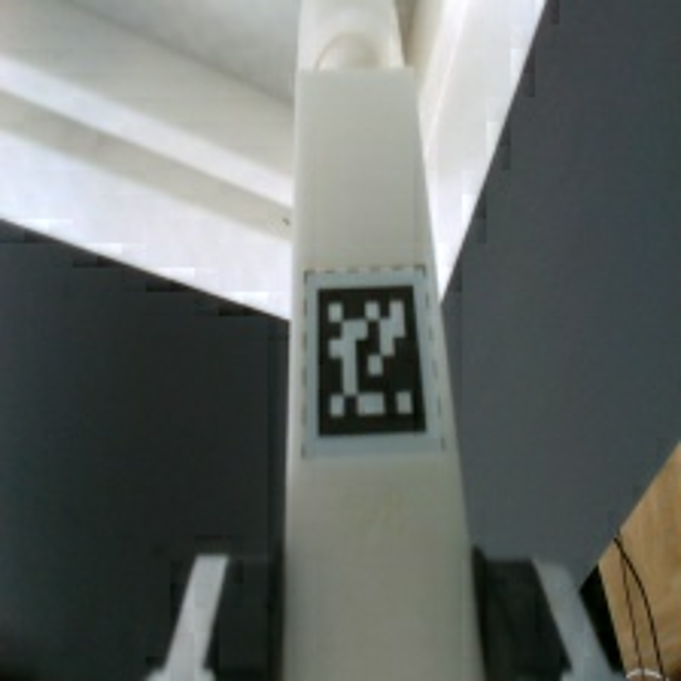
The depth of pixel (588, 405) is 24.5 cm.
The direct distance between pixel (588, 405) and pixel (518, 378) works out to 4.1 cm.
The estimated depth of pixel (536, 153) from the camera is 18.5 cm.
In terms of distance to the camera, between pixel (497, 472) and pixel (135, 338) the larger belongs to pixel (497, 472).
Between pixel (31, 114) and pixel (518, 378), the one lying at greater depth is pixel (518, 378).
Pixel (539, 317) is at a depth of 22.0 cm.
